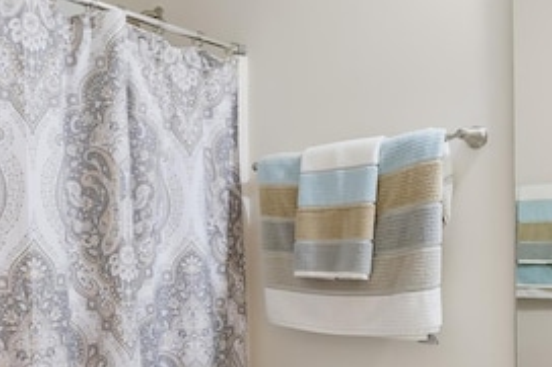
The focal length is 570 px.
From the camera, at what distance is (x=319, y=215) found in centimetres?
137

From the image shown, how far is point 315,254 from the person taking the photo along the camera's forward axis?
1.36 meters

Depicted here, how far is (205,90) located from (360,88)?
451 mm

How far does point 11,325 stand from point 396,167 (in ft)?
2.99

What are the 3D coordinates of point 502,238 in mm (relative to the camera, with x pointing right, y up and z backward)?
(484, -118, -1181)

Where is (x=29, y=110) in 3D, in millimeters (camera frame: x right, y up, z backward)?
(-538, 148, -1352)

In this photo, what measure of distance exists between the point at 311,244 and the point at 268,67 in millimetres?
585

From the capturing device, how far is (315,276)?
4.44ft

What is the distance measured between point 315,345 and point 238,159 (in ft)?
1.96

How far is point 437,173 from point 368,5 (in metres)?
0.50

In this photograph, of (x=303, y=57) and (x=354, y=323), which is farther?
(x=303, y=57)

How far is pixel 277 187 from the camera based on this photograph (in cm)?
150

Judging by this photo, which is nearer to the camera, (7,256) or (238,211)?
(7,256)

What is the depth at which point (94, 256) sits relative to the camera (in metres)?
1.40

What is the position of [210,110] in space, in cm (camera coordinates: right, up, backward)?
(-18, 19, -167)

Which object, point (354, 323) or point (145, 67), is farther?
point (145, 67)

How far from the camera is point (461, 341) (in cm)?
122

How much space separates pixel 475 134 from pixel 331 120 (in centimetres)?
41

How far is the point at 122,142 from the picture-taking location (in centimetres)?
143

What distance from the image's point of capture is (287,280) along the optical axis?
146cm

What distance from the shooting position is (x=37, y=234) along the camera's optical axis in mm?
1306
